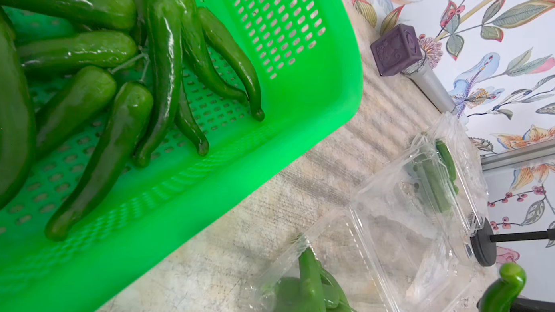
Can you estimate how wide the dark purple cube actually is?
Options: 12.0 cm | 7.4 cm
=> 7.4 cm
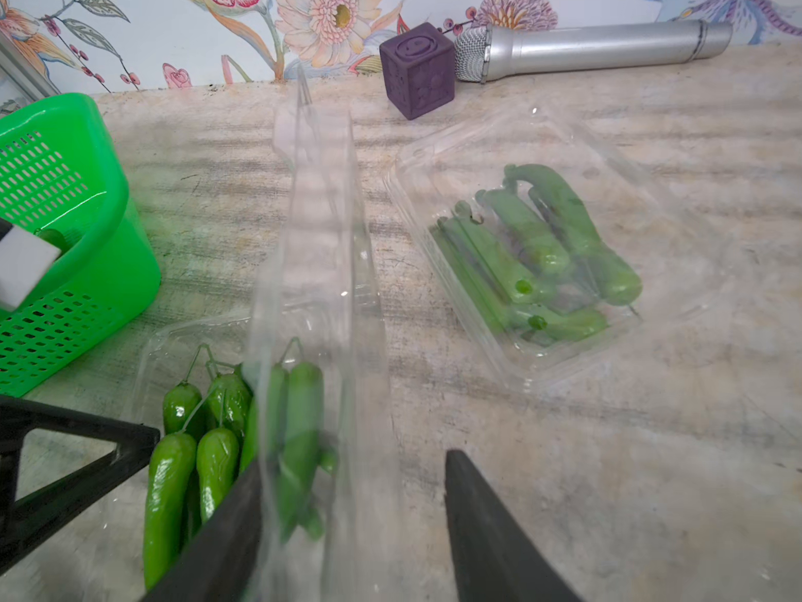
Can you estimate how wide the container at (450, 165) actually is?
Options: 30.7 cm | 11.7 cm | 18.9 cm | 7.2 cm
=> 18.9 cm
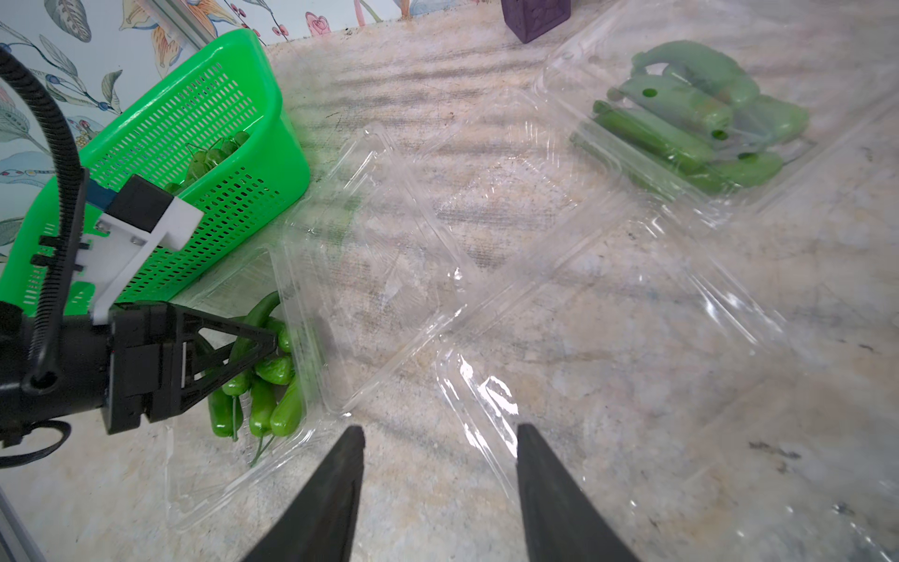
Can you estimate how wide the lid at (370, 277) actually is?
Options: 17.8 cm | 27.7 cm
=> 17.8 cm
